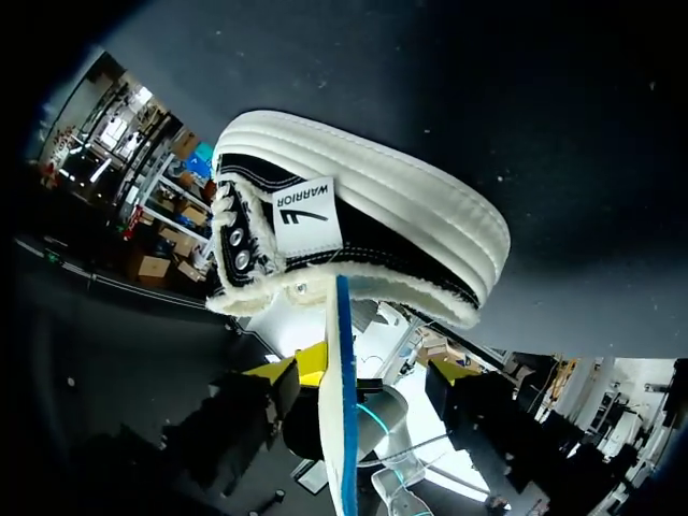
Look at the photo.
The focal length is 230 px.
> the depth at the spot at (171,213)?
192 cm.
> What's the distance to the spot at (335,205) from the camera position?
The camera is 10 cm from the spot at (335,205).
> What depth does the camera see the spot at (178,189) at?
That's 177 cm.
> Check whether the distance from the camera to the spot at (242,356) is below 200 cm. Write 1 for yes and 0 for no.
0
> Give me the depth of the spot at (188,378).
Looks like 238 cm.
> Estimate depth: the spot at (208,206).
Somewhere near 223 cm.
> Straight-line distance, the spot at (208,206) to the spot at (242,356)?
Just about 296 cm.
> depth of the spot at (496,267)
Close to 9 cm.
